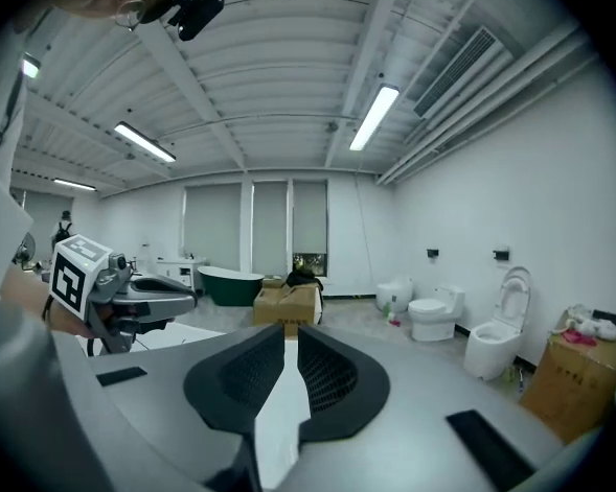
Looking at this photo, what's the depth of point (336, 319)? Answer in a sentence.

Point (336, 319) appears at a camera distance of 2.4 meters.

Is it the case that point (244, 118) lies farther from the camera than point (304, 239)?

nope

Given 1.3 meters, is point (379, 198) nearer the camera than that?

nope

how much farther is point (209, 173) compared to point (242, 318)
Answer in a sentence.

The range offset of point (209, 173) beyond point (242, 318) is 0.8 meters.

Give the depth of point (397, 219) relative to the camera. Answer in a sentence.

The depth of point (397, 219) is 3.2 meters.

